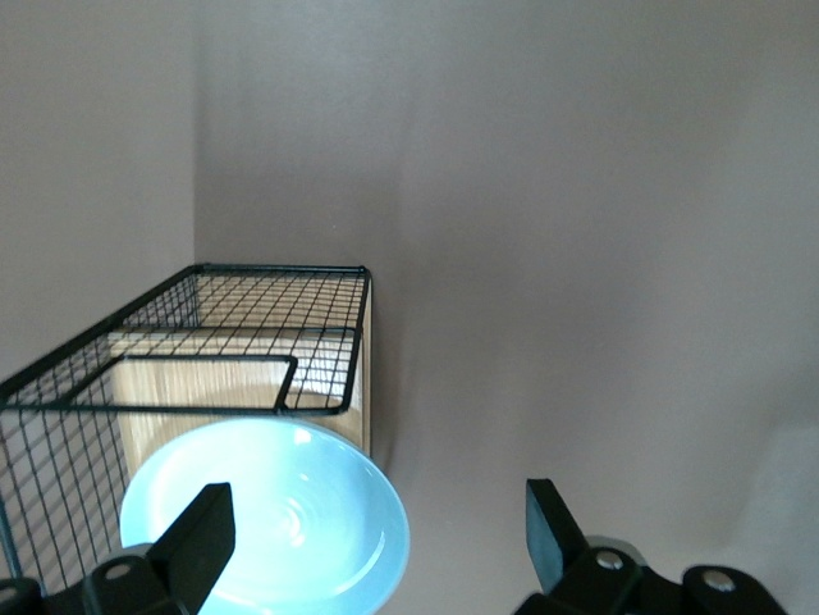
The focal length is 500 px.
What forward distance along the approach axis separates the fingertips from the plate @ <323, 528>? 6.2 inches in the pointing direction.
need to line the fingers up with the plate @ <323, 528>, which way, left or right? left
